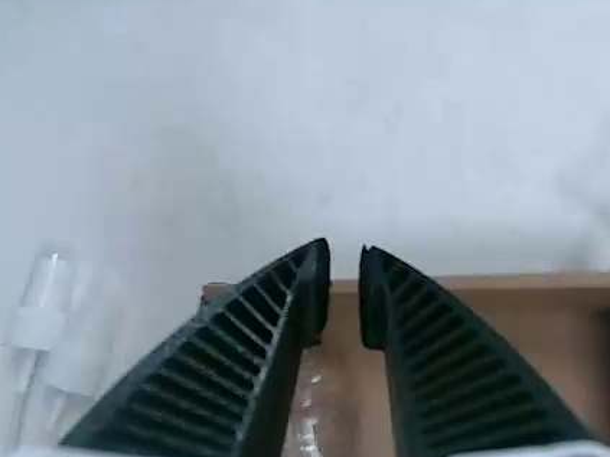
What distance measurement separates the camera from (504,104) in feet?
0.844

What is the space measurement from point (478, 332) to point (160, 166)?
227mm

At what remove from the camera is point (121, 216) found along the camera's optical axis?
1.010 ft

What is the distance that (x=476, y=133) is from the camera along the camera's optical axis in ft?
0.850

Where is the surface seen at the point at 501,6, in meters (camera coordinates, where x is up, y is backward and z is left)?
(0.094, -0.266, -0.083)

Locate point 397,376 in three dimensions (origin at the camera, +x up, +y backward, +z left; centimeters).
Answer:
(-2.3, -10.2, -1.4)

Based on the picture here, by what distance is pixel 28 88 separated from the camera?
0.345m

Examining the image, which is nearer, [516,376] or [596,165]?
[516,376]

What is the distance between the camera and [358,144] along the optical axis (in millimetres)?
276

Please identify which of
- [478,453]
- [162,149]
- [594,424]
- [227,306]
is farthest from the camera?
[162,149]

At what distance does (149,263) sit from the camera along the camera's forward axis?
0.297 m

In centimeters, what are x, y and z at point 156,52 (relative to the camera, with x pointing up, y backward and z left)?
(8.6, -32.4, 7.2)

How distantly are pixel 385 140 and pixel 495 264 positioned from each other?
70 millimetres

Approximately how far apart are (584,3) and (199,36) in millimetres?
177

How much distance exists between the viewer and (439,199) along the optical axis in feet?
0.848

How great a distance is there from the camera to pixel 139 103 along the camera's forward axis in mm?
320

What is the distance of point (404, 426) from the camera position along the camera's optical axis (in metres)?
0.092

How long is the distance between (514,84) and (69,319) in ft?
0.709

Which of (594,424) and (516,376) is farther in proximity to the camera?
(594,424)

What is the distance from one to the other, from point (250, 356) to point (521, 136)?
0.184 meters

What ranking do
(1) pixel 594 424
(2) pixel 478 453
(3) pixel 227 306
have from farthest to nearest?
1. (1) pixel 594 424
2. (3) pixel 227 306
3. (2) pixel 478 453

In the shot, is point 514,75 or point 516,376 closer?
point 516,376

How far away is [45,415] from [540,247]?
0.216 metres
